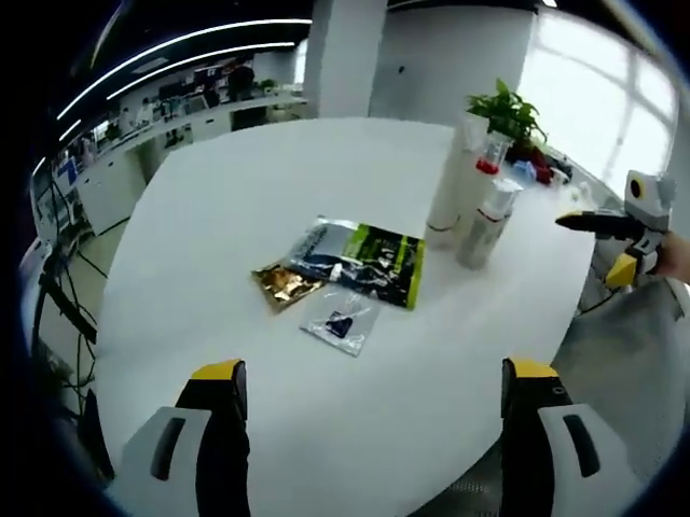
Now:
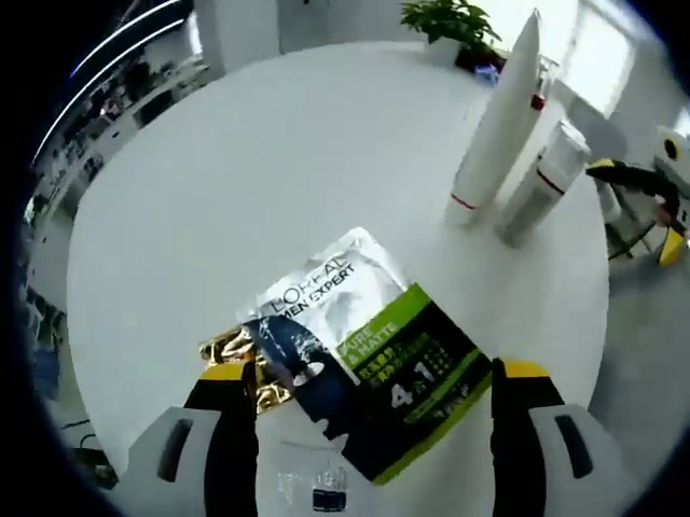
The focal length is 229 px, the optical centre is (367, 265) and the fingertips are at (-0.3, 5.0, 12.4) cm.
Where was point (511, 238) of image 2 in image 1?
[466, 260]
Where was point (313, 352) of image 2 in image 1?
[329, 259]
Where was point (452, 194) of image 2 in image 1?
[427, 222]
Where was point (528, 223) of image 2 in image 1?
[474, 246]
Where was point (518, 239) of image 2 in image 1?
[473, 263]
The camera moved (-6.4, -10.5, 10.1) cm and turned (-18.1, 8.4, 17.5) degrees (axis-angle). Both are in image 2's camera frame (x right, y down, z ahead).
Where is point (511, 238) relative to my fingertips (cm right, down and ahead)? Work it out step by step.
In image 1: (466, 260)
Lens distortion: too large to triangulate
Estimated depth ≈ 18.1 cm
Right of the camera ≈ 13.4 cm
Down from the camera ≈ -2.5 cm
From the fingertips = (right, down, depth) − fingertips = (13.4, -2.5, 18.1) − (-0.3, 5.0, 12.4) = (13.7, -7.5, 5.7) cm
Between the fingers? no
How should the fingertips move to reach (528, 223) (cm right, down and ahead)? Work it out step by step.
In image 1: (474, 246)
Lens distortion: too large to triangulate
Estimated depth ≈ 15.4 cm
Right of the camera ≈ 13.5 cm
Down from the camera ≈ -3.5 cm
From the fingertips = (right, down, depth) − fingertips = (13.5, -3.5, 15.4) − (-0.3, 5.0, 12.4) = (13.8, -8.5, 3.0) cm
Between the fingers? no
